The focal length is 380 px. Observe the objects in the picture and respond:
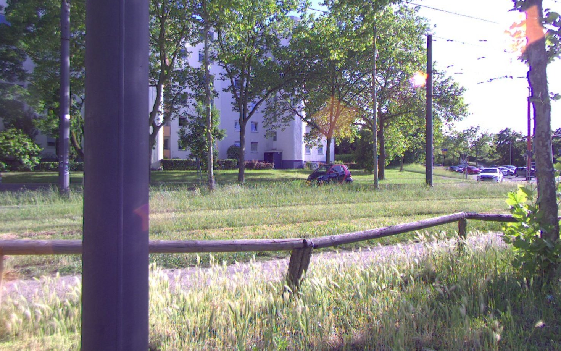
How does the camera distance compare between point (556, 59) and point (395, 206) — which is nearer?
point (556, 59)

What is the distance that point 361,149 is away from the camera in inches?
1923

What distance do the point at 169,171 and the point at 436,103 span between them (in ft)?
82.0

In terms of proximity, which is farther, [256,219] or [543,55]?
[256,219]

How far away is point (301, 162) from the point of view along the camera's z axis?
5299 cm

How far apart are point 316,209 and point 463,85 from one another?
27870 mm

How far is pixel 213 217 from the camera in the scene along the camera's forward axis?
867cm

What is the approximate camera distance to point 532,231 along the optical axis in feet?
14.9

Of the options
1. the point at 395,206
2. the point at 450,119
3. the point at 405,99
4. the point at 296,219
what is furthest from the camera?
the point at 450,119

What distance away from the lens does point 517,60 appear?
463 cm

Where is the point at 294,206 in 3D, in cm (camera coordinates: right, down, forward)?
(41, 85, 1113)

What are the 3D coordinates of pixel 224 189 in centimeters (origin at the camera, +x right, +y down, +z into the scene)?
(-232, 55, 1539)

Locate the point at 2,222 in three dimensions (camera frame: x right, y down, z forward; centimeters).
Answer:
(-597, 97, 787)

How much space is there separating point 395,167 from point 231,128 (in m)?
25.4

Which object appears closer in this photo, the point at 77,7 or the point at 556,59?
the point at 77,7

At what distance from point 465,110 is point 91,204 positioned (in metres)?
31.3

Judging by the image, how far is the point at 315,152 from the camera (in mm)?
60041

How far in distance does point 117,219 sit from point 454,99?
3095 cm

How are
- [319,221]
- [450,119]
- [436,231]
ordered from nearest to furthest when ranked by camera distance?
1. [436,231]
2. [319,221]
3. [450,119]

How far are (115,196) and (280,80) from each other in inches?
846

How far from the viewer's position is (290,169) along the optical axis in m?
42.3

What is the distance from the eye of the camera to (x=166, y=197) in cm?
1142

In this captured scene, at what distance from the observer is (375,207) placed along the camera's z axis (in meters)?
10.9
